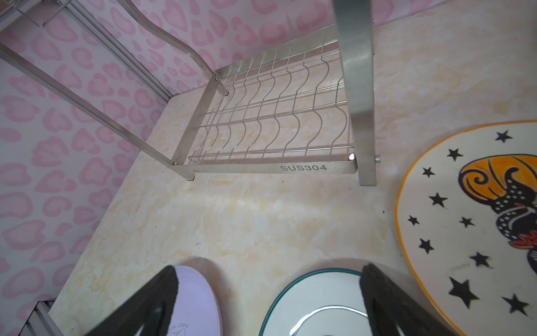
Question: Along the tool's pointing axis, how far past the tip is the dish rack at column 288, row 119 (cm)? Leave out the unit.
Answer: 33.2

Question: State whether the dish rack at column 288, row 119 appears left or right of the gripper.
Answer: right

